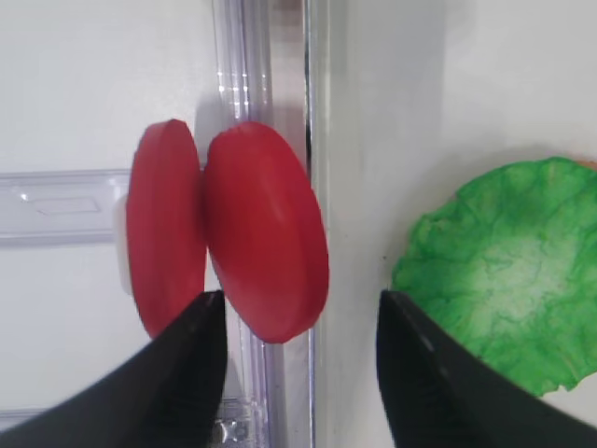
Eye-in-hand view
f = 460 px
Report the distance the green lettuce leaf lies ahead of the fingertips along the gripper's heading. I need it in m. Roughly is fine. Answer: 0.08
sideways move needed to align with the green lettuce leaf? I need it in m. Roughly is fine. Positive means right. Answer: 0.09
fingertips to the red slice near (262, 215) under 0.02 m? Answer: No
